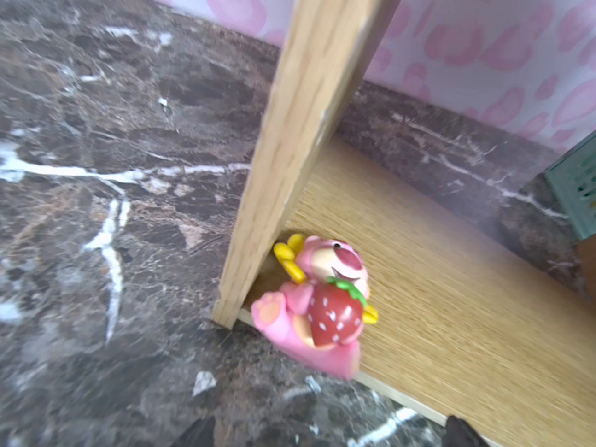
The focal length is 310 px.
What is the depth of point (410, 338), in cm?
17.3
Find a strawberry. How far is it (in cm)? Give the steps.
Position in the image: (315, 305)
Opposite edges: (335, 285), (335, 344)
Span in pixels = 344 - 285 = 59 px
Actual span ≈ 2.0 cm
Depth = focal length · actual span / span in pixels = 310 · 2.0 / 59 = 10.5 cm
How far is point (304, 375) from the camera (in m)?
0.161
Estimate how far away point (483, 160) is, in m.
0.365
